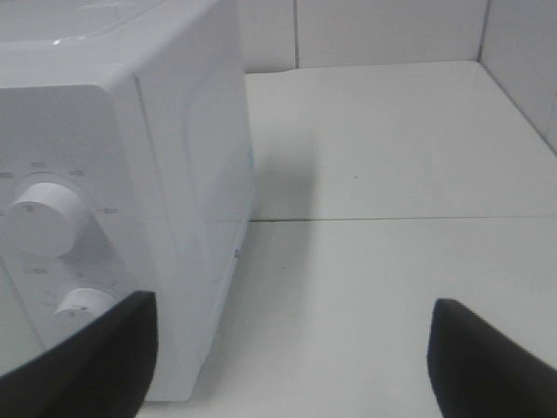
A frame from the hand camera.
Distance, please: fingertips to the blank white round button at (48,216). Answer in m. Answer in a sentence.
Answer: The separation between the fingertips and the blank white round button at (48,216) measures 0.176 meters.
